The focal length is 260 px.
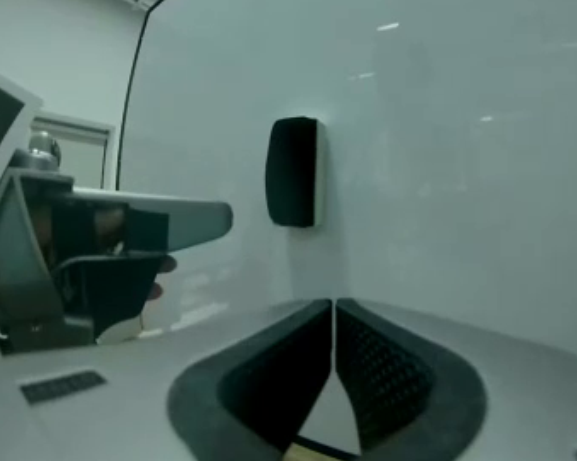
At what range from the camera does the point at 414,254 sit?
212 mm

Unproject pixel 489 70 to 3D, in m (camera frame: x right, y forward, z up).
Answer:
(0.174, 0.152, 0.133)

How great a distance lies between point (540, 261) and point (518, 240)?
26 mm

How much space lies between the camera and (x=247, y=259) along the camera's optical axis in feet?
1.081

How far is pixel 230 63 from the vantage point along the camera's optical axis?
33.4 centimetres

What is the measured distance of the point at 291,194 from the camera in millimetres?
247

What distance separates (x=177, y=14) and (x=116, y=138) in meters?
1.848

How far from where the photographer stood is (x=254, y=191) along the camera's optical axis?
31.5 centimetres

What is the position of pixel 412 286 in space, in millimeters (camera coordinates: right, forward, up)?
(109, 216, -54)

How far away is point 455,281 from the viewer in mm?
194

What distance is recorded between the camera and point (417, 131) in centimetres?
19.8

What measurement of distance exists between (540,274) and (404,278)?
116mm

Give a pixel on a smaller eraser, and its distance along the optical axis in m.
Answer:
(291, 174), 0.244 m

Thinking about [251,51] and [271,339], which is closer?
[271,339]

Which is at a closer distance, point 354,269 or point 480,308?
point 480,308

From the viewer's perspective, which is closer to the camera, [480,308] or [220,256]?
[480,308]

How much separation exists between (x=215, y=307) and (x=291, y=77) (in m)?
0.329

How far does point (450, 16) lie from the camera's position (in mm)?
161
